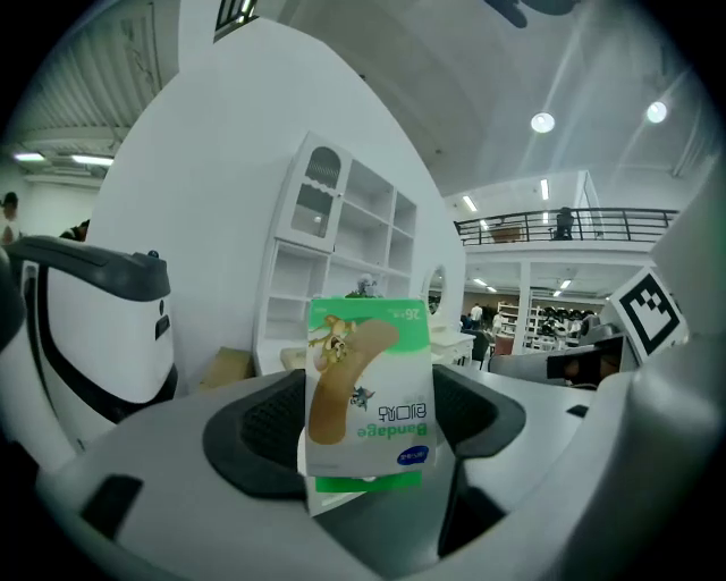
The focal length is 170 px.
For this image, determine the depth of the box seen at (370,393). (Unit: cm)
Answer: Approximately 8.7 centimetres.
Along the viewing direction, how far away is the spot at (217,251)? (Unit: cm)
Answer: The depth is 72.7 centimetres.
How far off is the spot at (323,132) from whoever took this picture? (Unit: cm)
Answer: Depth: 99.4 centimetres.
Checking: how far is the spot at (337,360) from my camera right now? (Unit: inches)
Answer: Roughly 3.7 inches from the viewpoint.
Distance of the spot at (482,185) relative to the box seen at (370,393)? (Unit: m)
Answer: Straight line: 5.752 metres.
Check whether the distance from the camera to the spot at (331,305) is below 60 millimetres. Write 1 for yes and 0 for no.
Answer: 0
